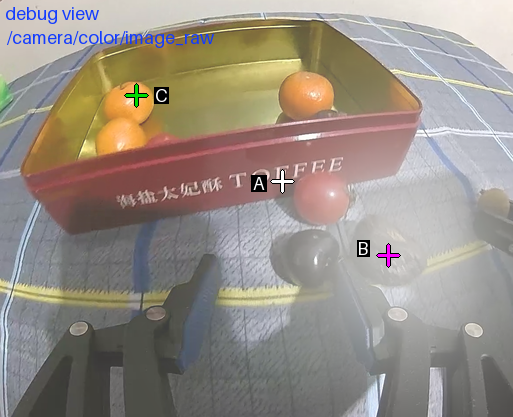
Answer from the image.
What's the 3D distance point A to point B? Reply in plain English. It's about 6.8 centimetres.
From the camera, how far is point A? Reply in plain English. 14.4 centimetres or so.
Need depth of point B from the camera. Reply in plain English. Looks like 10.3 centimetres.
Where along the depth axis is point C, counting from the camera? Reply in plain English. Depth: 18.2 centimetres.
